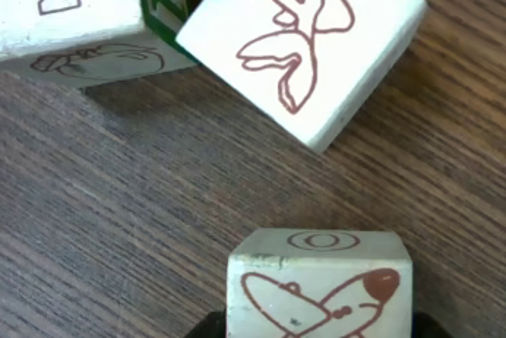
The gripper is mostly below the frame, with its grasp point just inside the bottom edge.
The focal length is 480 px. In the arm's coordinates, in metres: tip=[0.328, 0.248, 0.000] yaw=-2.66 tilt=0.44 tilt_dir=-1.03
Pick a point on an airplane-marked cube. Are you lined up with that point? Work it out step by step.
Airplane-marked cube: at (319, 281)
Spot straight below the gripper: (319, 335)
Error right in the picture ≈ 0.001 m
Error up in the picture ≈ 0.014 m
Picture right, in the arm's axes = (cos(yaw), sin(yaw)) = (cos(-2.66), sin(-2.66)) = (-0.886, -0.463)
Picture up, in the arm's axes = (-sin(yaw), cos(yaw)) = (0.463, -0.886)
Move = error right * picture right + error up * picture up = 0.001 * (-0.886, -0.463) + 0.014 * (0.463, -0.886) = (0.006, -0.013) m
Target = tip + move = (0.328, 0.248) + (0.006, -0.013) = (0.334, 0.235) m
Length of the move = sqrt(0.006^2 + (-0.013)^2) = 0.014 m
Lined up (within 0.02 m)? 0.014 < 0.02, so yes
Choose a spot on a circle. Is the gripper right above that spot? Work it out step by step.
Circle: at (319, 242)
Spot straight below the gripper: (319, 335)
Error right in the picture ≈ 0.000 m
Error up in the picture ≈ 0.019 m
Picture right, in the arm's axes = (cos(yaw), sin(yaw)) = (cos(-2.66), sin(-2.66)) = (-0.886, -0.463)
Picture up, in the arm's axes = (-sin(yaw), cos(yaw)) = (0.463, -0.886)
Move = error right * picture right + error up * picture up = 0.000 * (-0.886, -0.463) + 0.019 * (0.463, -0.886) = (0.009, -0.017) m
Target = tip + move = (0.328, 0.248) + (0.009, -0.017) = (0.337, 0.231) m
Length of the move = sqrt(0.009^2 + (-0.017)^2) = 0.019 m
Lined up (within 0.02 m)? 0.019 < 0.02, so yes
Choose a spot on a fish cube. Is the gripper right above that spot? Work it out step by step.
Fish cube: at (303, 24)
Spot straight below the gripper: (319, 335)
Error right in the picture ≈ -0.002 m
Error up in the picture ≈ 0.056 m
Picture right, in the arm's axes = (cos(yaw), sin(yaw)) = (cos(-2.66), sin(-2.66)) = (-0.886, -0.463)
Picture up, in the arm's axes = (-sin(yaw), cos(yaw)) = (0.463, -0.886)
Move = error right * picture right + error up * picture up = -0.002 * (-0.886, -0.463) + 0.056 * (0.463, -0.886) = (0.028, -0.049) m
Target = tip + move = (0.328, 0.248) + (0.028, -0.049) = (0.356, 0.199) m
Length of the move = sqrt(0.028^2 + (-0.049)^2) = 0.056 m
Lined up (within 0.02 m)? 0.056 >= 0.02, so no
